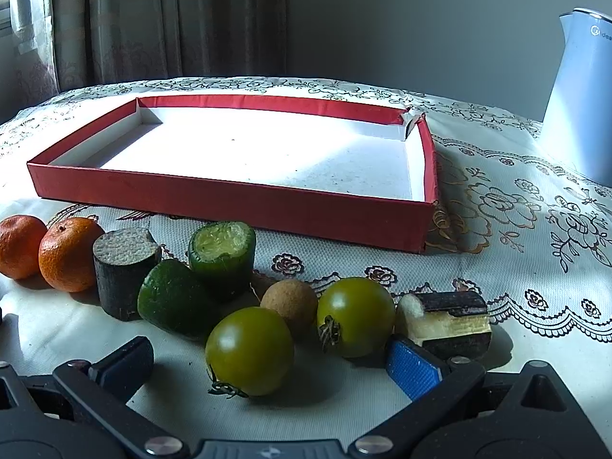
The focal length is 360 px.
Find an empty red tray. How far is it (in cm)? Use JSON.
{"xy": [225, 203], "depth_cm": 21.9}
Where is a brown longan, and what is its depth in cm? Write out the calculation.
Pixel: (290, 301)
Opposite edges: (273, 284), (313, 322)
Size in pixels = sqrt((313 - 273)^2 + (322 - 284)^2) = 55 px
Actual size: about 2.4 cm
Distance from the camera = focal length * actual size / size in pixels = 360 * 2.4 / 55 = 15.7 cm
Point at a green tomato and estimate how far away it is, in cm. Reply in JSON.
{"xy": [249, 351], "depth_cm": 12.4}
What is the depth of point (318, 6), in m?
1.020
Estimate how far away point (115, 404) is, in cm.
7.0
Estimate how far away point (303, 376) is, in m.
0.145
